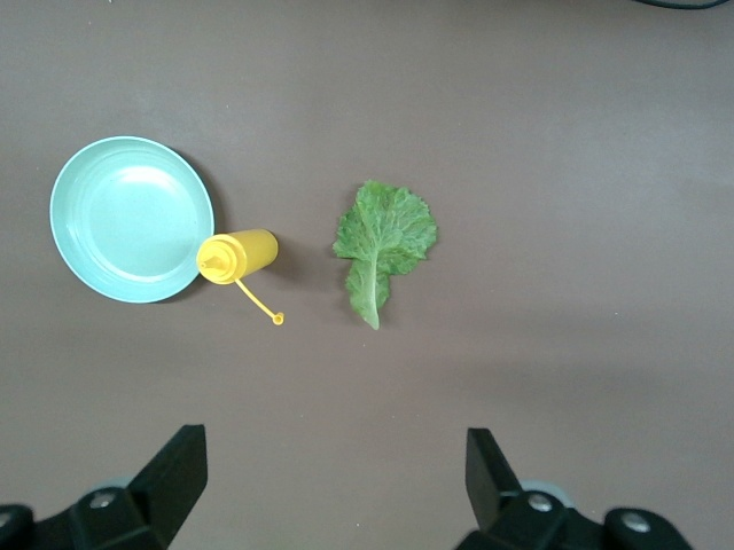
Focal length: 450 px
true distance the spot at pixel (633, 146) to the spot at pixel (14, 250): 77.8cm
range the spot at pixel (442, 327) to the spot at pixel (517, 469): 22.4cm
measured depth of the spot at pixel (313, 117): 52.6cm
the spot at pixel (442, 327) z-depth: 56.4cm
